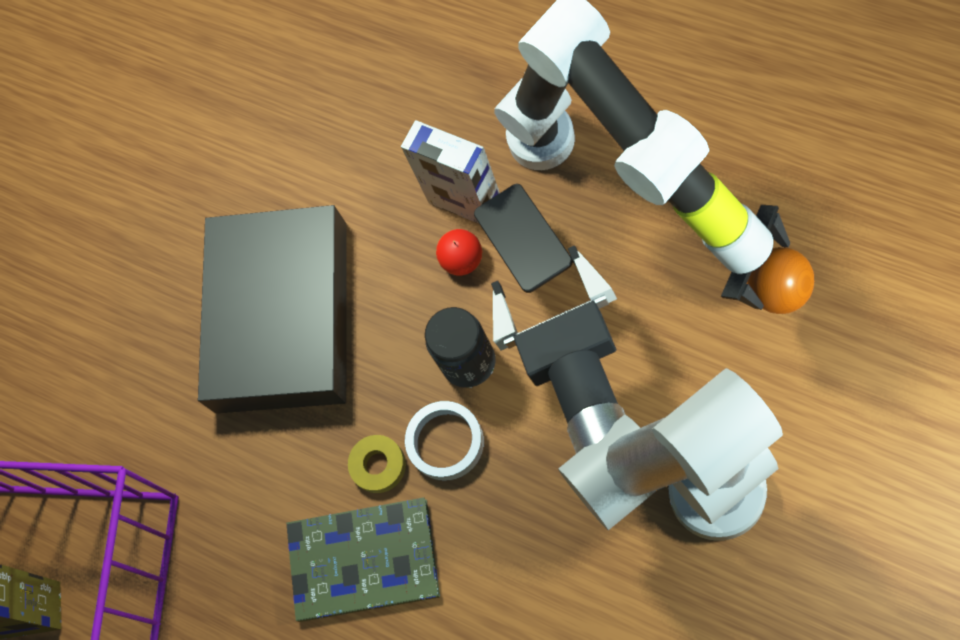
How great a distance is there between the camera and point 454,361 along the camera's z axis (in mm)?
1592

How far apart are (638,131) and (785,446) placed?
46.6cm

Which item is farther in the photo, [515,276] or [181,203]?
[181,203]

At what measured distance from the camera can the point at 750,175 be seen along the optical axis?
1727mm

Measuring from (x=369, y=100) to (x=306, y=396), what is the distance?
17.75 inches

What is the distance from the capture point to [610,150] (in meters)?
1.771

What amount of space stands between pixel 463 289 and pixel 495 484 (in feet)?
0.876

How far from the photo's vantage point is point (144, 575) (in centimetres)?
161.5

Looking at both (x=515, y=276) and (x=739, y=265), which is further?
(x=515, y=276)

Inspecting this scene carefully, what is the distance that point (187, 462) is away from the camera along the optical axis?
1.726 meters

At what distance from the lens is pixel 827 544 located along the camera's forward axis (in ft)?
5.120

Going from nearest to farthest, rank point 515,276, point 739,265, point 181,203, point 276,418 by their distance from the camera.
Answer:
point 739,265 < point 515,276 < point 276,418 < point 181,203

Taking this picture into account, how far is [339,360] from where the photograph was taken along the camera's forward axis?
1698mm

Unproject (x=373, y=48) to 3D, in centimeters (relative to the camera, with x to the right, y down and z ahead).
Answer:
(-15.3, -39.0, 188.4)

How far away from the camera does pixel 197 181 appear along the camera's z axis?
1860 mm

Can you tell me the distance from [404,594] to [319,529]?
5.46 inches

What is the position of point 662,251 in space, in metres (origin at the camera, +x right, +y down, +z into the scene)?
(0.238, -0.089, 1.713)
